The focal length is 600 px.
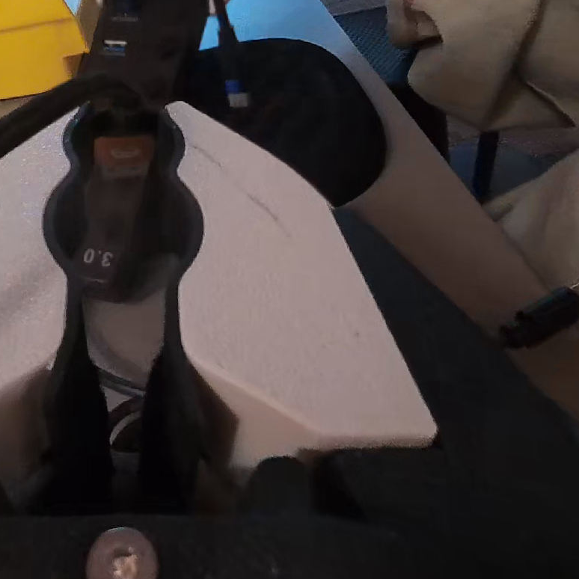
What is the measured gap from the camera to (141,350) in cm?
23.1

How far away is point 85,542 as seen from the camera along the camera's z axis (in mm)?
54

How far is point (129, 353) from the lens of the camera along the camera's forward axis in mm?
229

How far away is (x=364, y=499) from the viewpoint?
68mm

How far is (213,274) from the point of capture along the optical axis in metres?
0.084

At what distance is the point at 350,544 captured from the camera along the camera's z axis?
0.060 meters

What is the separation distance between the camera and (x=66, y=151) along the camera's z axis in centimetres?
9.9

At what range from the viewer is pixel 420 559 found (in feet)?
0.199
